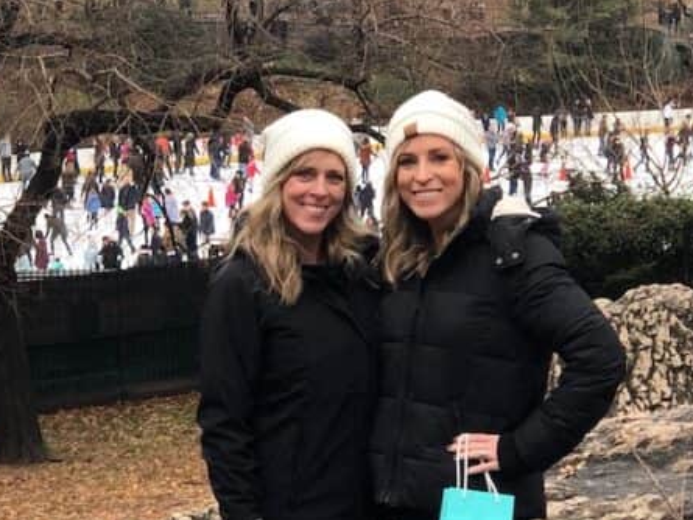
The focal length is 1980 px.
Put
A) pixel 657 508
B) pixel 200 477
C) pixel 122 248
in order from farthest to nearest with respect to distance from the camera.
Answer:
pixel 122 248 → pixel 200 477 → pixel 657 508

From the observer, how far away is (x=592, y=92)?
4581 centimetres

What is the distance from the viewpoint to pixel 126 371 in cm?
2257

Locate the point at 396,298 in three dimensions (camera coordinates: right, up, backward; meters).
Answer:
(0.09, -0.07, -3.78)

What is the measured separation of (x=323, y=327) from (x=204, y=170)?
35.6 m

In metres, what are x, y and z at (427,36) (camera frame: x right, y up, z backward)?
(0.76, 2.09, -18.46)

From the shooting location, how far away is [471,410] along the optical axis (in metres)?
3.76

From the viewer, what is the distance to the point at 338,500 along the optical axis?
3819 mm

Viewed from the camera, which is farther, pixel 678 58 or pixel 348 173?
pixel 678 58

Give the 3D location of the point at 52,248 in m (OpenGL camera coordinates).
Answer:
(-4.66, 0.19, -31.36)

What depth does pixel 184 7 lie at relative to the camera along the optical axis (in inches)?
796

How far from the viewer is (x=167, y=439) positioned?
66.0ft

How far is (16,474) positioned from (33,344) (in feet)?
11.2

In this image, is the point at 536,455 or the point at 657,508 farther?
the point at 657,508

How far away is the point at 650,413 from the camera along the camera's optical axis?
768 cm

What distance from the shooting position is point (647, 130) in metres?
41.6

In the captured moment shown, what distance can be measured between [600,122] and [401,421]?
38504 millimetres

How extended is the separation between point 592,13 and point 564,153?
11684 mm

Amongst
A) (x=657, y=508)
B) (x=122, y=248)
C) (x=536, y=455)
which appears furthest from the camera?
(x=122, y=248)

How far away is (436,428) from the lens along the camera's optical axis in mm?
3741

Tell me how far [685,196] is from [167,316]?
6565 mm

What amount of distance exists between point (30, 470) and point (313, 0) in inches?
209

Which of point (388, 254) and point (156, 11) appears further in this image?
point (156, 11)
